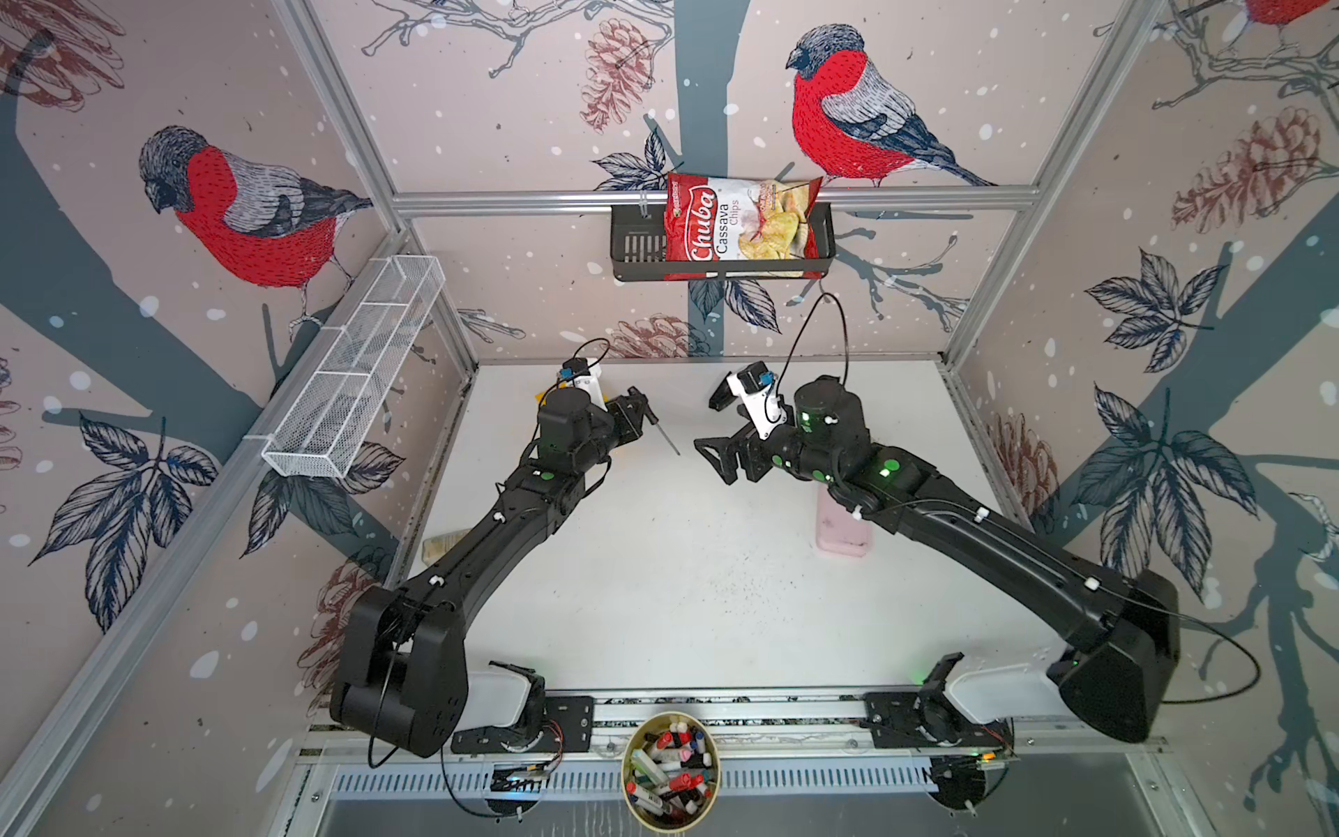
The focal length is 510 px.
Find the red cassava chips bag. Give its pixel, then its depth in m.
(745, 219), 0.885 m
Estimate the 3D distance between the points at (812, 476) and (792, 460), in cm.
3.1
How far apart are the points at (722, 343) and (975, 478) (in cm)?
61.9
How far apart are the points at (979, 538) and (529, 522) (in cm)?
45.4
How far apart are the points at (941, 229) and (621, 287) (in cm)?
67.4
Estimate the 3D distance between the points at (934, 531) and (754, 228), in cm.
59.5
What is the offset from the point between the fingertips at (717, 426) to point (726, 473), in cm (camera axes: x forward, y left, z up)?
-8.5, -0.6, -5.7
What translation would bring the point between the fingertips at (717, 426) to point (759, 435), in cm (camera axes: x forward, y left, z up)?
-9.6, -4.7, -0.7
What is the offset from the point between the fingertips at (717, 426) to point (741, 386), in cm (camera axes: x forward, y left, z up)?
-9.8, -2.4, 5.4
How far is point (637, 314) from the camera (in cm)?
118.0
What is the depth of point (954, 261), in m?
1.077
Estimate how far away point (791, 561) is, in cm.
91.2
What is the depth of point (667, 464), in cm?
85.7
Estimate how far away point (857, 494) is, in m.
0.537
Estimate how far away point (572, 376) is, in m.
0.730
